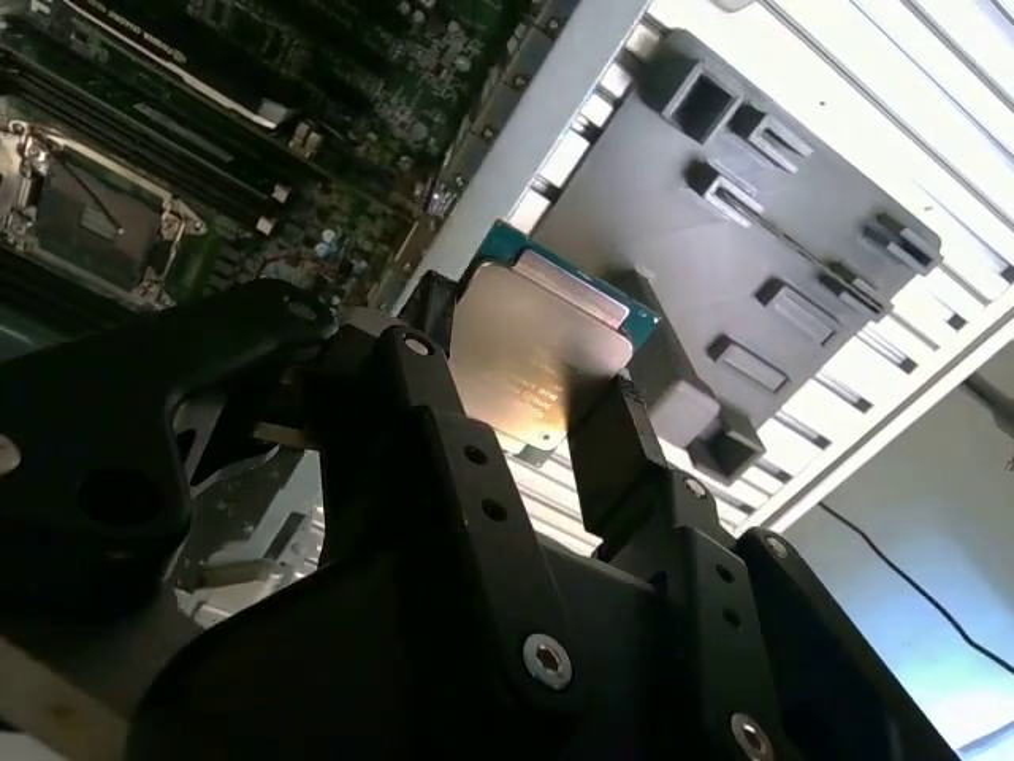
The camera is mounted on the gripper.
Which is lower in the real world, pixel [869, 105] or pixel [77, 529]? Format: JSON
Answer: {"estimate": "pixel [869, 105]"}
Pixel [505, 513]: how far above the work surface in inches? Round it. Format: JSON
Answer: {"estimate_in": 12}
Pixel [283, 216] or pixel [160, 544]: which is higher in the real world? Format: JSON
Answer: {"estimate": "pixel [160, 544]"}
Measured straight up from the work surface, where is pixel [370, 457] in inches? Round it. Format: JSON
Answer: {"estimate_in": 11}
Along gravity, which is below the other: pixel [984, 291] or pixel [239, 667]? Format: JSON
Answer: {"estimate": "pixel [984, 291]"}
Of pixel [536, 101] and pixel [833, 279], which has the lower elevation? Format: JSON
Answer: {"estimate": "pixel [833, 279]"}
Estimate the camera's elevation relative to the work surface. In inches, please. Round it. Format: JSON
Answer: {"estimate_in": 14}
